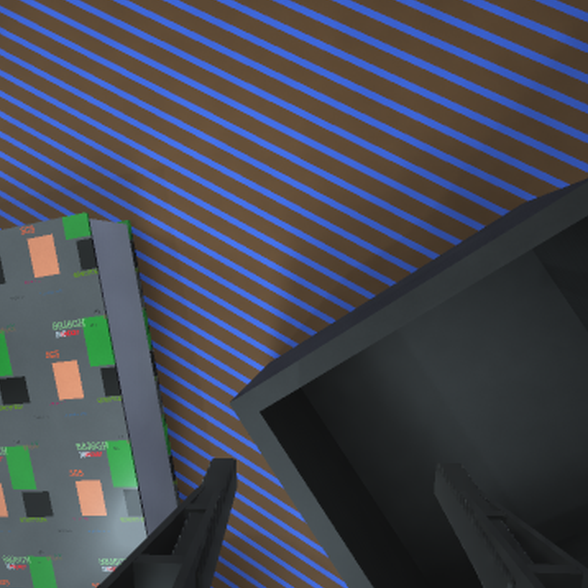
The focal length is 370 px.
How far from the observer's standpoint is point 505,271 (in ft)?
0.49

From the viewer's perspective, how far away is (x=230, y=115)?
0.552 ft

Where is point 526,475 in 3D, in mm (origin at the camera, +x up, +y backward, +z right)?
(-76, -153, 98)

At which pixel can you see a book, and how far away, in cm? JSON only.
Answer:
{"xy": [30, 406], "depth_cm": 16.9}

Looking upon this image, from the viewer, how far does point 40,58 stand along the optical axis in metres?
0.18

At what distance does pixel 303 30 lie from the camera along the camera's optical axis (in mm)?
159

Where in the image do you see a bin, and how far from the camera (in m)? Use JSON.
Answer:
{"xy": [539, 426], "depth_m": 0.150}

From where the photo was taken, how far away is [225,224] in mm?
173

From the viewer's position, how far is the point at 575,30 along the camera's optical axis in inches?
5.48

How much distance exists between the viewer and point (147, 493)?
0.17 m

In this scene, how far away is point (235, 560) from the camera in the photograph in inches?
7.38

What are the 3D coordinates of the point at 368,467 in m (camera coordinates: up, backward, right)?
(-0.079, -0.166, 0.034)
